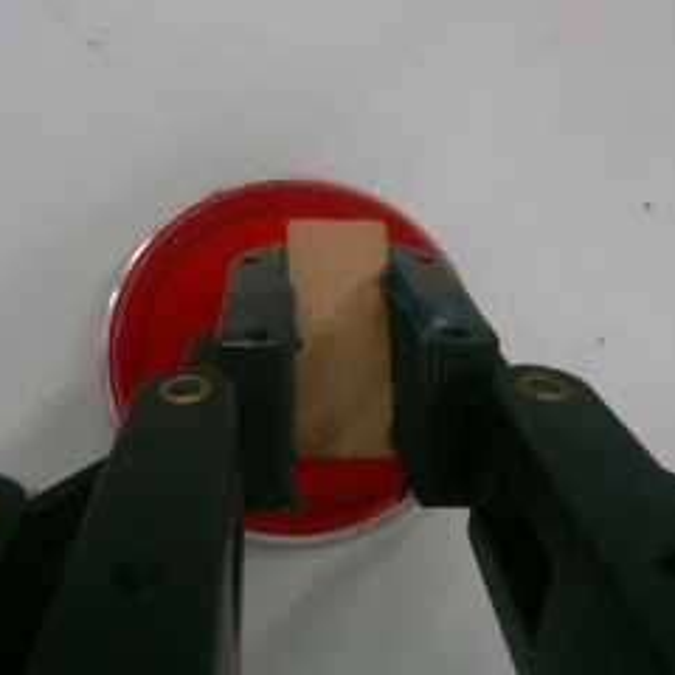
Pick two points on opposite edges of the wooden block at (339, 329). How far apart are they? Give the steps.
Actual size: about 3.7 cm
Edge pixels: (336, 219), (344, 455)
Apparent size = sqrt((344 - 336)^2 + (455 - 219)^2) = 236 px
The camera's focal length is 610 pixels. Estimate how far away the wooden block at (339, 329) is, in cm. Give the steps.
Depth = focal length * actual size / apparent size = 610 * 3.7 / 236 = 9.6 cm
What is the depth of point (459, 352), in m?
0.080
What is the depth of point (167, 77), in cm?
15.7
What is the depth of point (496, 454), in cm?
7.5
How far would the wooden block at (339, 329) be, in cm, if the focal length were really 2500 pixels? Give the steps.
Depth = focal length * actual size / apparent size = 2500 * 3.7 / 236 = 39.2 cm
